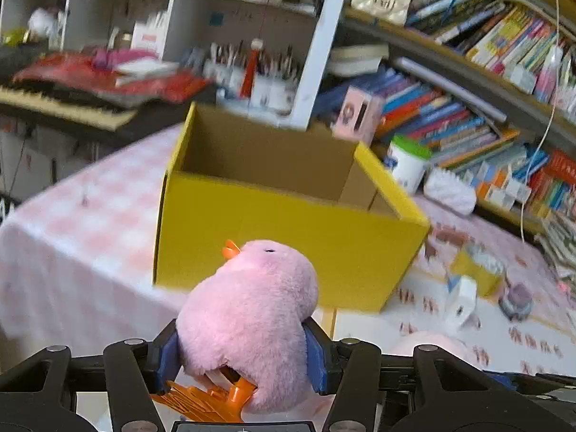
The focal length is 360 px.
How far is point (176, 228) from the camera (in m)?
0.286
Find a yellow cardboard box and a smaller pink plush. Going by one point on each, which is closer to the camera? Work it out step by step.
Yellow cardboard box: pixel (374, 239), depth ≈ 30.4 cm
Smaller pink plush: pixel (242, 318), depth ≈ 11.5 cm
Comparison: 11.5 < 30.4
Closer to the camera: smaller pink plush
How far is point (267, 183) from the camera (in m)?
0.518
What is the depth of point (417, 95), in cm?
73.5
